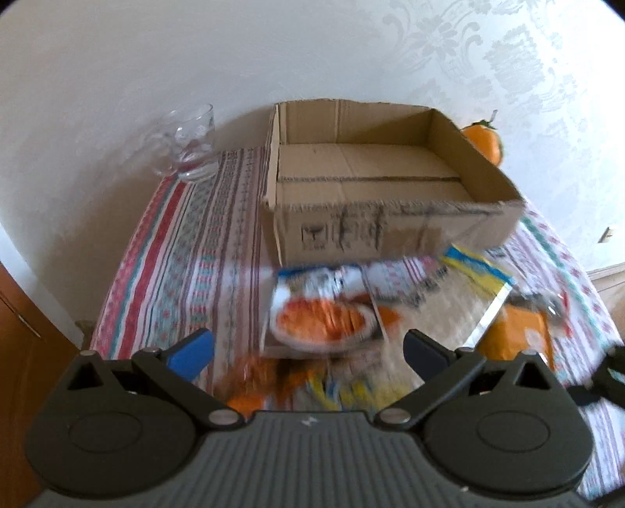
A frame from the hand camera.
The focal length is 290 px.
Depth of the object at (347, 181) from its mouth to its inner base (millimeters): 58
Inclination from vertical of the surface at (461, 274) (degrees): 78
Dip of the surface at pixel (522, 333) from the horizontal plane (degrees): 2
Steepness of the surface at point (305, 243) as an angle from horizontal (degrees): 88
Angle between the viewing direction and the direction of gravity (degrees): 44
